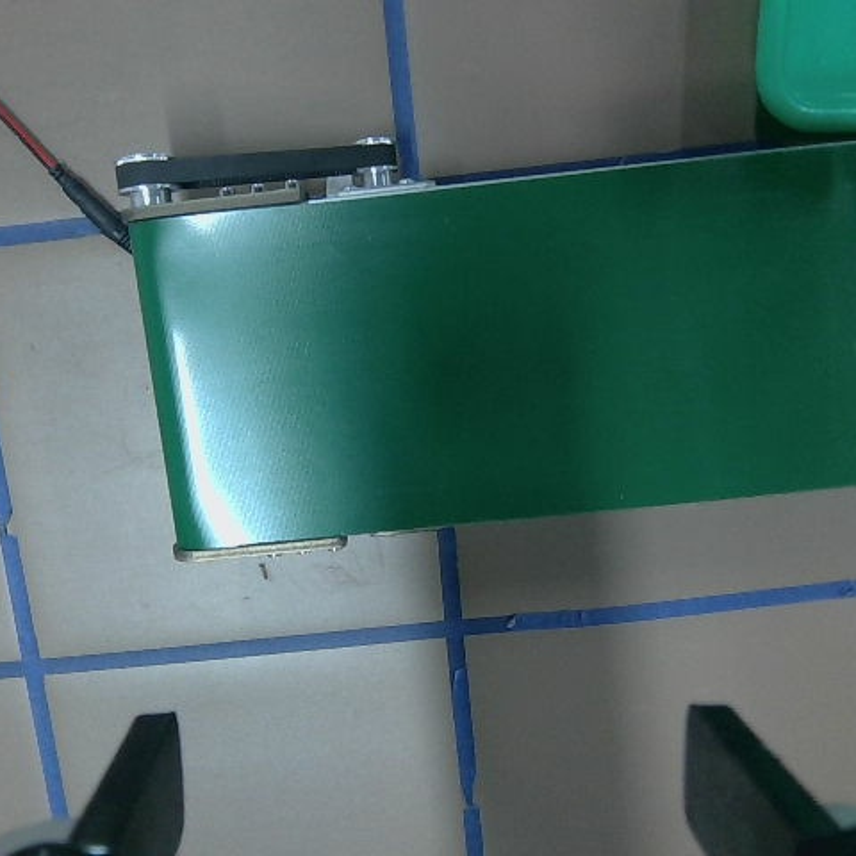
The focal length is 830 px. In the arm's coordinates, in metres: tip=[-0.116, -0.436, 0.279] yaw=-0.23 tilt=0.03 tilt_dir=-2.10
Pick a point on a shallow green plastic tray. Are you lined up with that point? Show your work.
Shallow green plastic tray: at (842, 63)
Going straight down, the gripper lands at: (397, 490)
Error right in the image ≈ 0.222 m
Error up in the image ≈ 0.196 m
Image right, in the arm's axes = (cos(yaw), sin(yaw)) = (cos(-0.23), sin(-0.23)) = (0.974, -0.228)
Image up, in the arm's axes = (-sin(yaw), cos(yaw)) = (0.228, 0.974)
Move = error right × image right + error up × image up = 0.222 × (0.974, -0.228) + 0.196 × (0.228, 0.974) = (0.261, 0.140) m
Target = tip + move = (-0.116, -0.436) + (0.261, 0.140) = (0.145, -0.296) m
Distance to move = √(0.261² + 0.140²) = 0.296 m
Lined up (within 0.02 m)? 0.296 ≥ 0.02, so no
